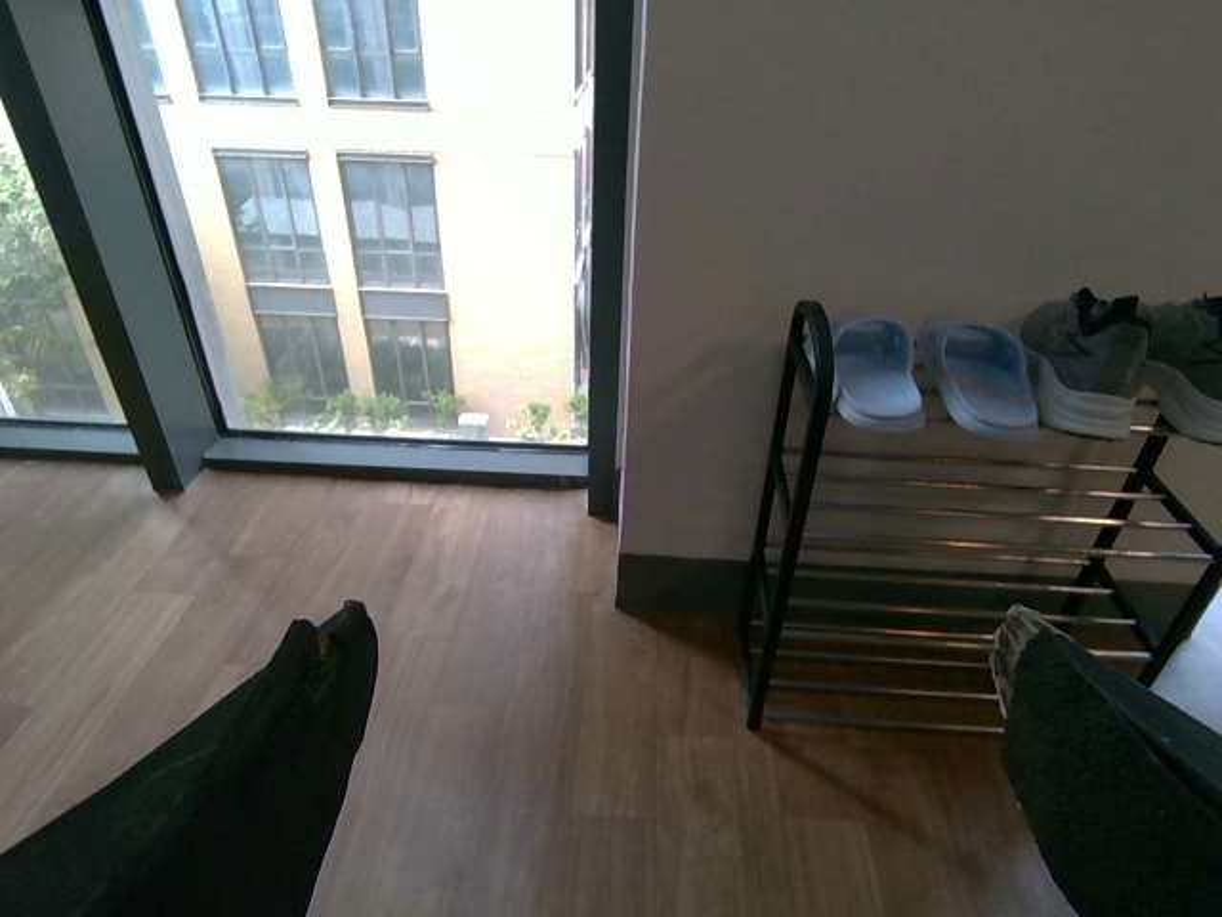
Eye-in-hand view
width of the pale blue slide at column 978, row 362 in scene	0.085 metres
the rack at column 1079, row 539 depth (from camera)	0.993 metres
